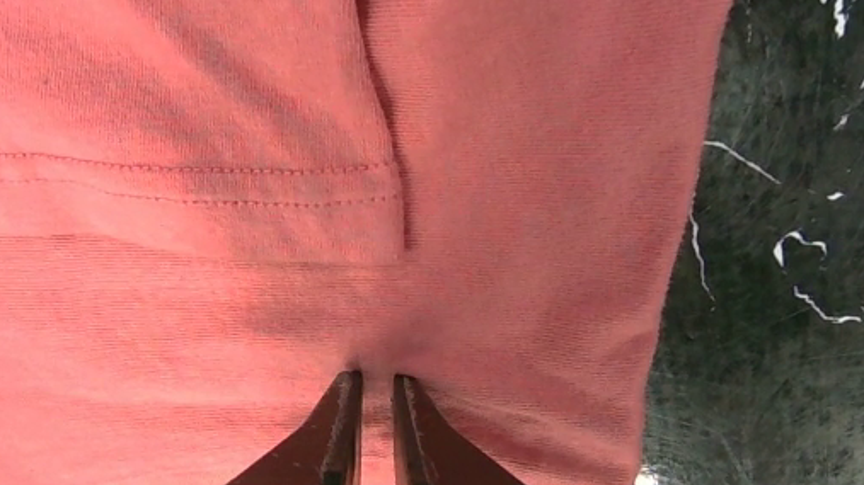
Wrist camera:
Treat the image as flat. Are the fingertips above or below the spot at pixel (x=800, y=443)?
In the image, the fingertips are above the spot at pixel (x=800, y=443).
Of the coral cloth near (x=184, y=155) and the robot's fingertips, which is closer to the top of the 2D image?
The coral cloth near (x=184, y=155) is closer to the top edge than the robot's fingertips.
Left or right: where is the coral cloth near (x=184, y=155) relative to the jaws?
Left, no doubt.
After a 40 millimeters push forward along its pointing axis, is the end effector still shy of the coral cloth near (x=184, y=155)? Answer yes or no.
No.
